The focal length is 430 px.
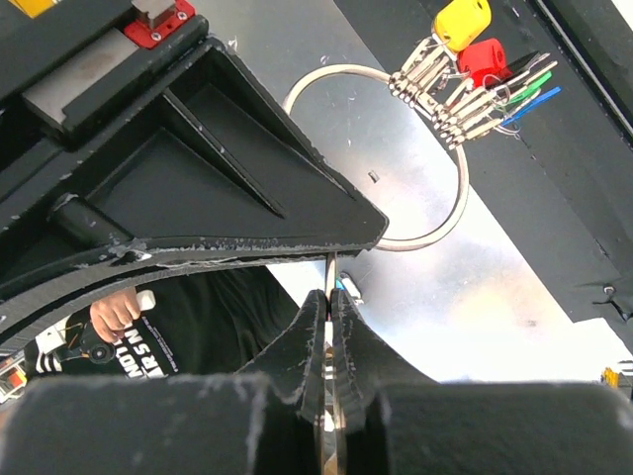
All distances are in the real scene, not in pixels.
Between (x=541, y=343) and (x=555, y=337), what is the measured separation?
0.067 feet

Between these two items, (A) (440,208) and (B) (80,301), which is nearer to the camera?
(B) (80,301)

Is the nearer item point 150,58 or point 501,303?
point 150,58

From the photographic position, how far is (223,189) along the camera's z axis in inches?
5.31

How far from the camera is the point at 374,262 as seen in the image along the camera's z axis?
22.52 inches

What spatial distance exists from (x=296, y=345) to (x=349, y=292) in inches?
21.71

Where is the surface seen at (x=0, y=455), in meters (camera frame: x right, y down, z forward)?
(-0.022, 0.015, 0.030)

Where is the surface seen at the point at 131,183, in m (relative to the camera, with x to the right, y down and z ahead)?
(-0.053, -0.015, 0.124)

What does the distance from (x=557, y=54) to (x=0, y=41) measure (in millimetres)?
325

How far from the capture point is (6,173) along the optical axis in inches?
4.04

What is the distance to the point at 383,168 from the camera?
1.530 ft

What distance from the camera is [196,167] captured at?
0.13 metres

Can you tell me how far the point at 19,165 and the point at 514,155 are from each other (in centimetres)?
35.4

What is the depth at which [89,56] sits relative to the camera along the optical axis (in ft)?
0.36

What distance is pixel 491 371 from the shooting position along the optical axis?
0.53 m

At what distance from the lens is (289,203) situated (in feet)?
0.46

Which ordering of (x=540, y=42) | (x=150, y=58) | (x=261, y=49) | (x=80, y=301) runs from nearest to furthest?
1. (x=150, y=58)
2. (x=80, y=301)
3. (x=540, y=42)
4. (x=261, y=49)

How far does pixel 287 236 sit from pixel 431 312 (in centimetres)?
45.1

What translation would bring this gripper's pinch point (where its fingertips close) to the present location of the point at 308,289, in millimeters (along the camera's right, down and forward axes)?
(-19, 70, 584)

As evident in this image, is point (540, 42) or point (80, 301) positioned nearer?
point (80, 301)

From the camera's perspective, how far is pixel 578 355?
0.43m

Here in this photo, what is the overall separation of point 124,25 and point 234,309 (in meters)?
0.93

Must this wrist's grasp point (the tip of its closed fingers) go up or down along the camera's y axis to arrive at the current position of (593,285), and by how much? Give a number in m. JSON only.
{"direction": "down", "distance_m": 0.024}

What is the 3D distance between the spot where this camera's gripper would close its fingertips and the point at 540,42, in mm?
269

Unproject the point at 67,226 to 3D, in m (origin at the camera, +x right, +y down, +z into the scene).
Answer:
(-0.062, -0.003, 0.108)

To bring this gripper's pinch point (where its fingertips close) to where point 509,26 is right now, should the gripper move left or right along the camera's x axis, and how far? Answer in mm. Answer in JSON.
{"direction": "right", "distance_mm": 137}

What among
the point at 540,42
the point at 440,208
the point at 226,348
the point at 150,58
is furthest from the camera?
the point at 226,348
